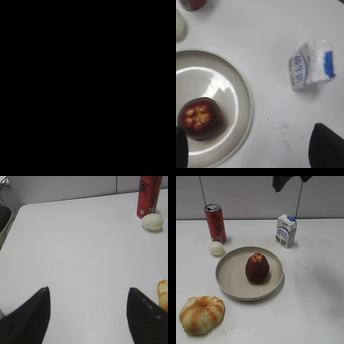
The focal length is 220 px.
The TCP must translate sideways to align with the apple at (200,118), by 7.2 cm left.
Measured along the approach axis, the fingertips are short of the apple at (200,118) by 18.3 cm.
